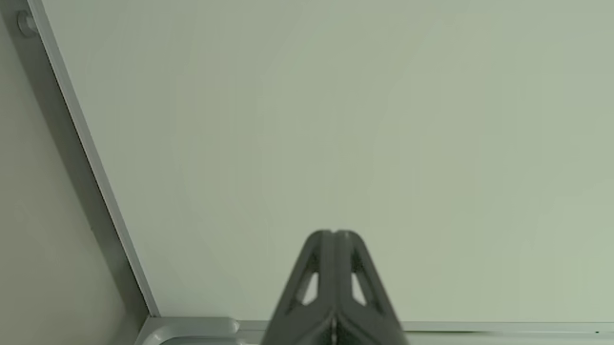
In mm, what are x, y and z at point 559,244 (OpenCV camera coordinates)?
(409, 116, 730)

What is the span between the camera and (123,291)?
0.943m

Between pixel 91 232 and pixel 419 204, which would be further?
pixel 91 232

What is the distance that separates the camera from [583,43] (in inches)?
22.42

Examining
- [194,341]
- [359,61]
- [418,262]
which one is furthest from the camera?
[194,341]

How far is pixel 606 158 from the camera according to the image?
64.0 cm

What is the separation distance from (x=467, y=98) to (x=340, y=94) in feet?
0.557

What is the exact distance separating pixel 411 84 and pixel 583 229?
368 millimetres

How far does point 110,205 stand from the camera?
2.571 ft

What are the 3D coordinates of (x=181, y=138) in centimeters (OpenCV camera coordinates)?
(-18.6, -5.0, 70.7)

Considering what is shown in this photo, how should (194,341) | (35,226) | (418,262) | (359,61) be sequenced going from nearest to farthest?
(359,61) < (35,226) < (418,262) < (194,341)

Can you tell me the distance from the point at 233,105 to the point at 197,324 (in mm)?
473

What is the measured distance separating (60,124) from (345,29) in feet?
1.629

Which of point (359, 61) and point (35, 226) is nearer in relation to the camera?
point (359, 61)

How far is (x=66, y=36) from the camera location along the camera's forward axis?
0.646 metres

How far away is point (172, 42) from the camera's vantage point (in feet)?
2.087

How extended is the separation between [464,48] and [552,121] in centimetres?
16.2

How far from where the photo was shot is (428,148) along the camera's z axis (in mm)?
672

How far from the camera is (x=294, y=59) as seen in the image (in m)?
0.630

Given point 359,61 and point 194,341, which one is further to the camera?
point 194,341

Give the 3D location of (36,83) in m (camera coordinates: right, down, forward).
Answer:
(-0.412, -0.136, 0.727)

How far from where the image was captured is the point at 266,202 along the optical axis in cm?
75.0

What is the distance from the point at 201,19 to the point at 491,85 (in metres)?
0.384
